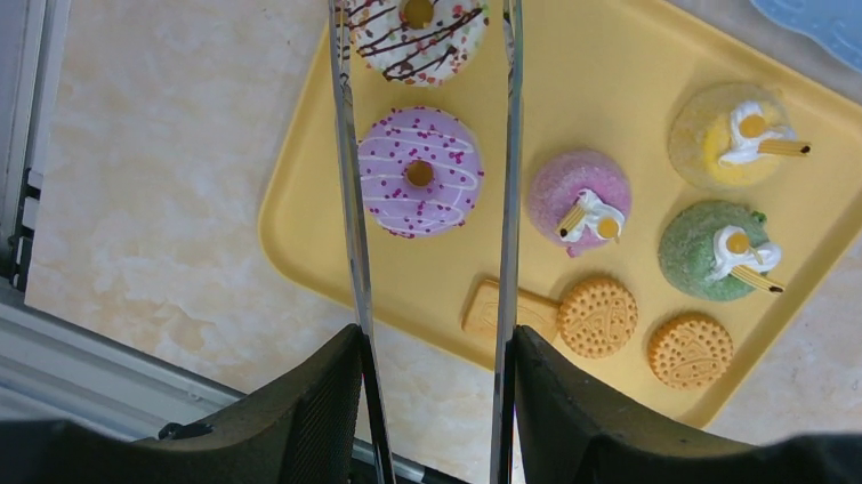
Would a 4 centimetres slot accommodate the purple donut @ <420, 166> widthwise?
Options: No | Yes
No
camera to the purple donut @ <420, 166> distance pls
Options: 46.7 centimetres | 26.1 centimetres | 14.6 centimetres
26.1 centimetres
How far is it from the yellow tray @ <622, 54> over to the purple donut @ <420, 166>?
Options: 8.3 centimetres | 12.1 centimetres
12.1 centimetres
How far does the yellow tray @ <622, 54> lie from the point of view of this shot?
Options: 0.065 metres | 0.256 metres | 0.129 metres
0.256 metres
